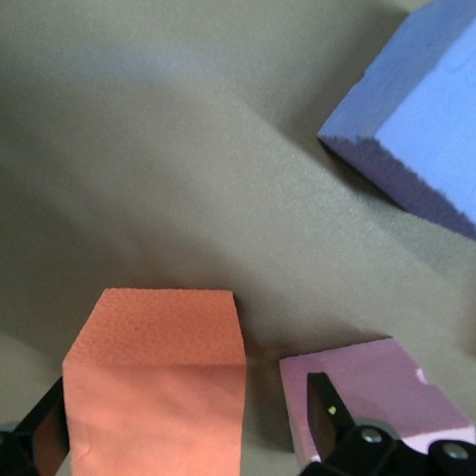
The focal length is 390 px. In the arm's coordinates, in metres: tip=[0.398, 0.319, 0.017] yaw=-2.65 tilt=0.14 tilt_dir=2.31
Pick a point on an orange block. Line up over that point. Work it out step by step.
Orange block: at (155, 382)
Going straight down, the gripper lands at: (195, 379)
Offset right in the image ≈ -0.011 m
Offset up in the image ≈ 0.026 m
Image right, in the arm's axes = (cos(yaw), sin(yaw)) = (cos(-2.65), sin(-2.65)) = (-0.882, -0.472)
Image up, in the arm's axes = (-sin(yaw), cos(yaw)) = (0.472, -0.882)
Move = offset right * image right + offset up * image up = -0.011 * (-0.882, -0.472) + 0.026 * (0.472, -0.882) = (0.022, -0.018) m
New position = tip + move = (0.398, 0.319) + (0.022, -0.018) = (0.420, 0.301) m
Length of the move = sqrt(0.022^2 + (-0.018)^2) = 0.028 m
Lined up already (within 0.02 m)? 0.028 >= 0.02, so no
